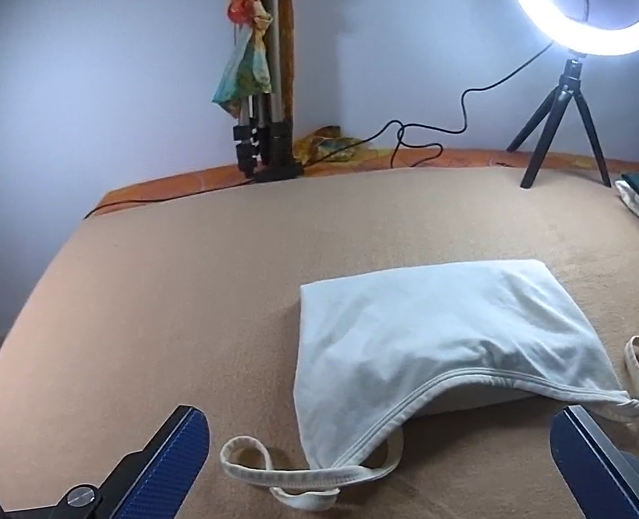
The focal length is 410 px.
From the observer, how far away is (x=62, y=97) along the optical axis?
536 mm

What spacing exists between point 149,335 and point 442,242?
0.295 meters

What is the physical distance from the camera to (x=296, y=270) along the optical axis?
38.6cm

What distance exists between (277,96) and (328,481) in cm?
47.9

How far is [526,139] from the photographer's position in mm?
630

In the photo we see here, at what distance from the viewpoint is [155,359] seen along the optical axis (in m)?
0.311

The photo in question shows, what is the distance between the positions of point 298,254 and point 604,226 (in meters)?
0.377

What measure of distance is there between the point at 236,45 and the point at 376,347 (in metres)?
0.417

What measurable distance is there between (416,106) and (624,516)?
62.8 cm

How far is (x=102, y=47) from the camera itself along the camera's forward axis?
50.1 cm

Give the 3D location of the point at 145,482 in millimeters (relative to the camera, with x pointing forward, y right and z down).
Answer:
(73, -39, 46)

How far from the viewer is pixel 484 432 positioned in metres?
0.216

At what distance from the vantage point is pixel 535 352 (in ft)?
0.762

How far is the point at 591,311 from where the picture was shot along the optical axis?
304mm

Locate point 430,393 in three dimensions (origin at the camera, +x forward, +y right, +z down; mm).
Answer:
(208, 59, 73)

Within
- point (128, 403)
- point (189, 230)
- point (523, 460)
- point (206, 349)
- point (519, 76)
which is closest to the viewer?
point (523, 460)

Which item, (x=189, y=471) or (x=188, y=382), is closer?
(x=189, y=471)

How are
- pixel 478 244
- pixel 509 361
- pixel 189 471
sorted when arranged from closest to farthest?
pixel 189 471 < pixel 509 361 < pixel 478 244

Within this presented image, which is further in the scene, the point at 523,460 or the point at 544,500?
the point at 523,460

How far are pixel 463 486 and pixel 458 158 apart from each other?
0.522 m

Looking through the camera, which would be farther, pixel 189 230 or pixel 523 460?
pixel 189 230

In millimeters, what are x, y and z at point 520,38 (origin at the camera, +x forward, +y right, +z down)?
(523, 303, -362)

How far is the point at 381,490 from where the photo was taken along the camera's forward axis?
194 millimetres
